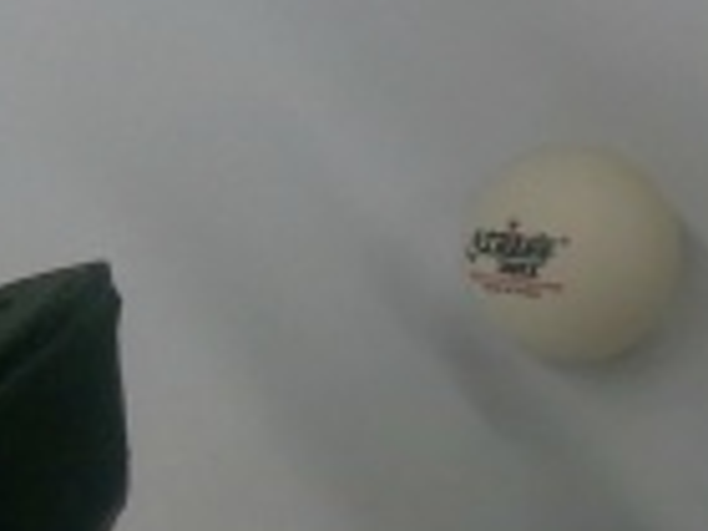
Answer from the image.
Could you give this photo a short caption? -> Ping-pong ball on a pale surface
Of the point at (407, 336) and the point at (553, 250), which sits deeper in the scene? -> the point at (407, 336)
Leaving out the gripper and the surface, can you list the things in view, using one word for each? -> Ball
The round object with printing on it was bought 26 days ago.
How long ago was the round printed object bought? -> 26 days ago
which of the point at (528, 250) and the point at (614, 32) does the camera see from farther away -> the point at (614, 32)
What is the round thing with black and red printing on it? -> It looks like a table tennis ball.
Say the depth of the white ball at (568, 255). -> 0.181 m
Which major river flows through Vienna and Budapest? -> The Danube
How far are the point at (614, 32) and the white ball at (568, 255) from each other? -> 0.080 m
